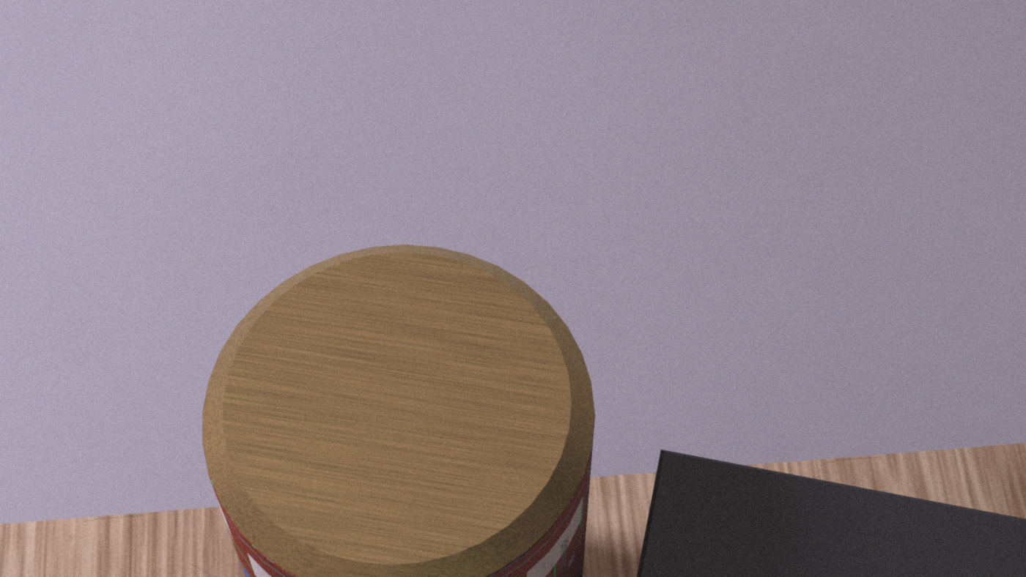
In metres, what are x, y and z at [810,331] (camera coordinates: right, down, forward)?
(0.073, 0.011, 0.450)

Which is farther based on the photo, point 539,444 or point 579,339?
point 579,339

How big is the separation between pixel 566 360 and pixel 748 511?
46 millimetres

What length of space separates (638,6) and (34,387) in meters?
0.190

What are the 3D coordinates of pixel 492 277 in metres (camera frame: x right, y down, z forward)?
(-0.004, -0.002, 0.316)

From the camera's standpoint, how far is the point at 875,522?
32.4 centimetres

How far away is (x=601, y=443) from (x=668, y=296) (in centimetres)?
4.4

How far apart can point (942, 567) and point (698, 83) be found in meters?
0.199

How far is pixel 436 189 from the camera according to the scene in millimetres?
472

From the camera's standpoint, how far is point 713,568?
0.320 meters

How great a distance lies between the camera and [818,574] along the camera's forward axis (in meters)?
0.319

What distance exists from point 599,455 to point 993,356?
0.329ft

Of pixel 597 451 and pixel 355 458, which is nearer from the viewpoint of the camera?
pixel 355 458

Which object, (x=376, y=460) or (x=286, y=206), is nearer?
(x=376, y=460)

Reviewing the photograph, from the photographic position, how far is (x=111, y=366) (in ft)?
1.464

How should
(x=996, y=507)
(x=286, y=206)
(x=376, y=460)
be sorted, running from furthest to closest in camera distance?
(x=286, y=206)
(x=996, y=507)
(x=376, y=460)

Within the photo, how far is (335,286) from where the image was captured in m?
0.315

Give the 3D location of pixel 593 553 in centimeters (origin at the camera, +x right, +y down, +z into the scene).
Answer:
(1.8, 6.1, 42.1)

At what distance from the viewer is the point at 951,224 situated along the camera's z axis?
466 millimetres

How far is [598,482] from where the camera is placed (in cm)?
43.0

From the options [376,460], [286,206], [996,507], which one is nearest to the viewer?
[376,460]

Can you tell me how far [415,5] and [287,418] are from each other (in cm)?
22.3

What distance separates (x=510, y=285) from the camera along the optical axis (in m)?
0.316
